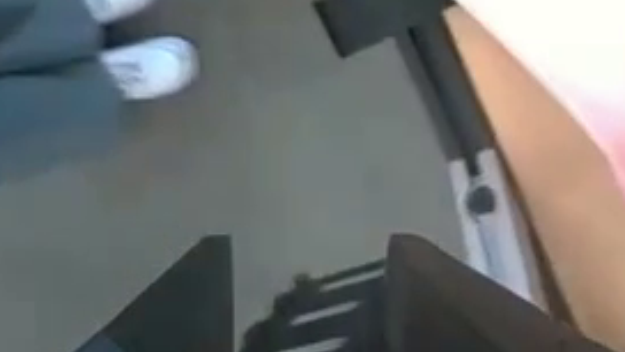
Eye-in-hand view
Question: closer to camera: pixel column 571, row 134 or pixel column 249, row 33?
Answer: pixel column 571, row 134

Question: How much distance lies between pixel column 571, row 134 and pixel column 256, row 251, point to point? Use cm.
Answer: 101.4

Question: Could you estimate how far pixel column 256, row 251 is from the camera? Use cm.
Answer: 125.4

